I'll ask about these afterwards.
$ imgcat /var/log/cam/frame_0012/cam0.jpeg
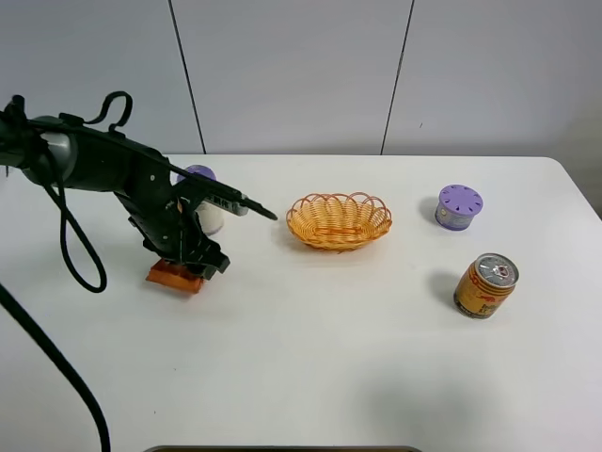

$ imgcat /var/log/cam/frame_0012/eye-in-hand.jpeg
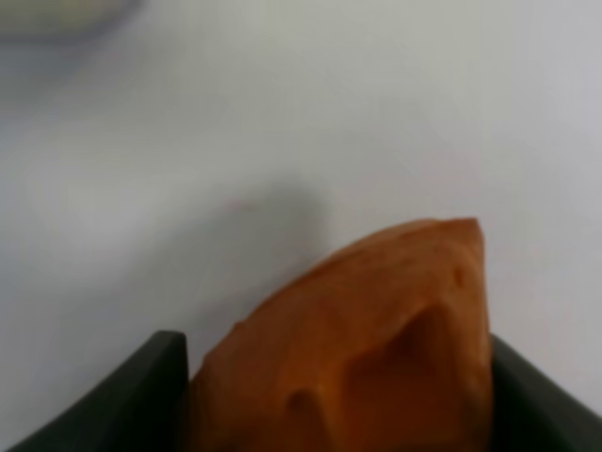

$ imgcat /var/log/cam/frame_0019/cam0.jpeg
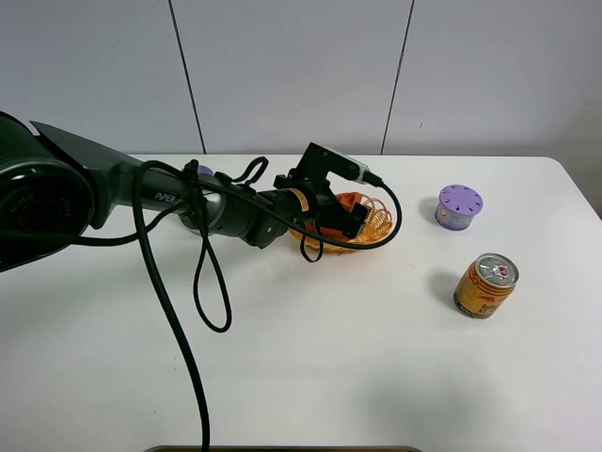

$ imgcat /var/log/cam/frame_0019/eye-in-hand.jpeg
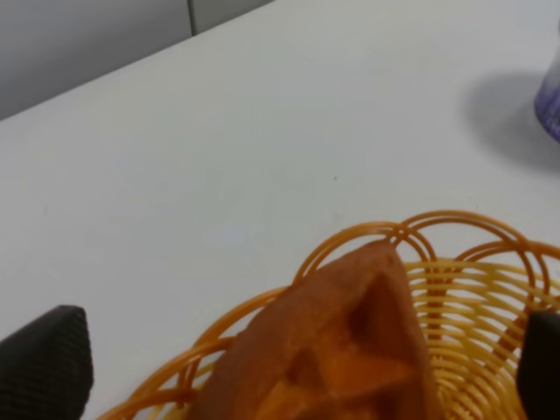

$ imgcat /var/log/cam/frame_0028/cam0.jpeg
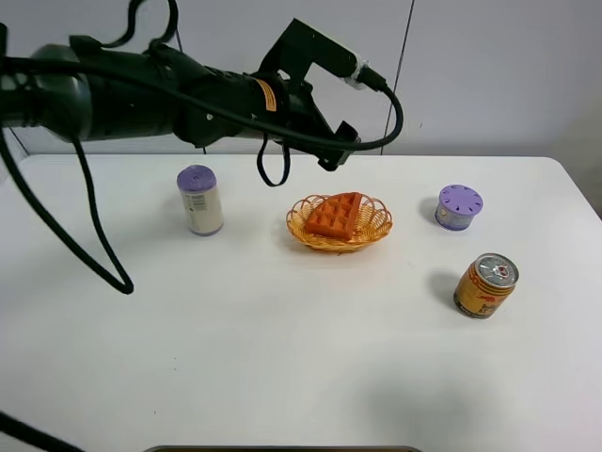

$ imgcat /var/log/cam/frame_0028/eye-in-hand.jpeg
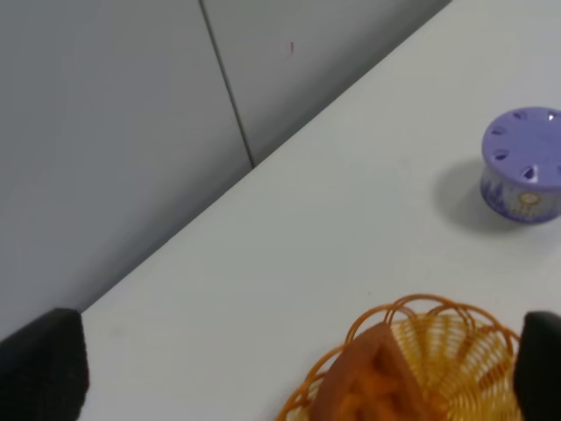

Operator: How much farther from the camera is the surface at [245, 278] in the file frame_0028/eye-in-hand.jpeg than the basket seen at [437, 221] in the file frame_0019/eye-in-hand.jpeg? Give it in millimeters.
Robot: 176 millimeters.
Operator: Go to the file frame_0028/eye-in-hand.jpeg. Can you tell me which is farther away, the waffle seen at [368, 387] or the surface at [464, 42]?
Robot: The surface at [464, 42].
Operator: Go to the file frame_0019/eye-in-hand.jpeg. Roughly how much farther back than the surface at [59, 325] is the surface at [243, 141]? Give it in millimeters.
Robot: 168 millimeters.
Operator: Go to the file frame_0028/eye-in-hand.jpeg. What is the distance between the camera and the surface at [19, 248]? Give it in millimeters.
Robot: 388 millimeters.
